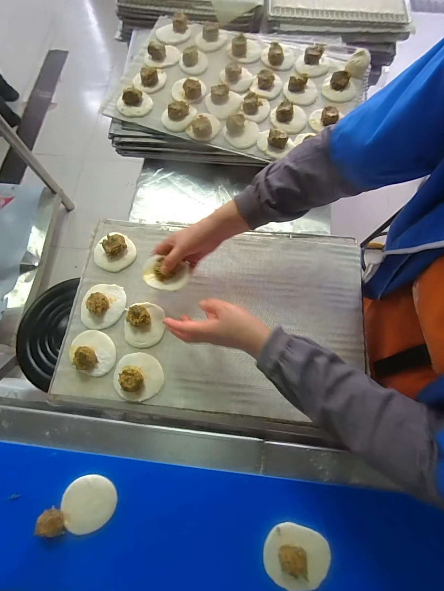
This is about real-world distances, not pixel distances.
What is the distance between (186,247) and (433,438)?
0.409 metres

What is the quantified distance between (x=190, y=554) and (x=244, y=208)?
2.226 feet

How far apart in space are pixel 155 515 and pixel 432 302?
0.693m

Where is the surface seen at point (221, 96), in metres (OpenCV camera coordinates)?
(-0.002, -0.493, 0.680)

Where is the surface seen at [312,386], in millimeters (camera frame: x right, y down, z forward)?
(113, 113, 341)

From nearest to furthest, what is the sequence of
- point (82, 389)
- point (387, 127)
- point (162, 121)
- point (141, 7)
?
point (387, 127), point (82, 389), point (162, 121), point (141, 7)

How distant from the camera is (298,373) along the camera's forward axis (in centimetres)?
34.5

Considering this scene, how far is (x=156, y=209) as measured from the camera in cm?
69.7

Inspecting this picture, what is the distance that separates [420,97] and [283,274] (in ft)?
1.273

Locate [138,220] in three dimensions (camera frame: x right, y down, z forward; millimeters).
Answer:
(-208, -188, 684)

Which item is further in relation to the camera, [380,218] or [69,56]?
[69,56]

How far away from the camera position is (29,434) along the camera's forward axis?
19.43 inches

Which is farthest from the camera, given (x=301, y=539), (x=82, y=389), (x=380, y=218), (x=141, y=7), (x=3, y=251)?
(x=3, y=251)

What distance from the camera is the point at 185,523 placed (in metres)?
0.614

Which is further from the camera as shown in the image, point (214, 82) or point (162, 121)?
point (214, 82)

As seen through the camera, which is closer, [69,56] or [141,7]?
[141,7]

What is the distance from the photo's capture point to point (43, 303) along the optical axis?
749 mm

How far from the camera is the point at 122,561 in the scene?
506 millimetres

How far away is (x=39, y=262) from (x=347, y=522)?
5.070 feet

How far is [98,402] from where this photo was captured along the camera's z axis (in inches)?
20.24

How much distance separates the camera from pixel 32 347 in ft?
2.305

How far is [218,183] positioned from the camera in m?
0.739

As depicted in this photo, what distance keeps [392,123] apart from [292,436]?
485 mm
